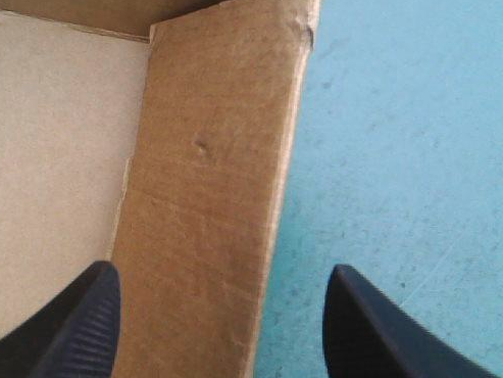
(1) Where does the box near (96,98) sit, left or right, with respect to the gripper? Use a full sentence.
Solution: Aligning the TCP with the box near (96,98) requires a shift to the left.
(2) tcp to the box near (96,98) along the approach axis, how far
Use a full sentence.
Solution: The gripper's remaining advance to be level with the box near (96,98) is 14.7 cm.
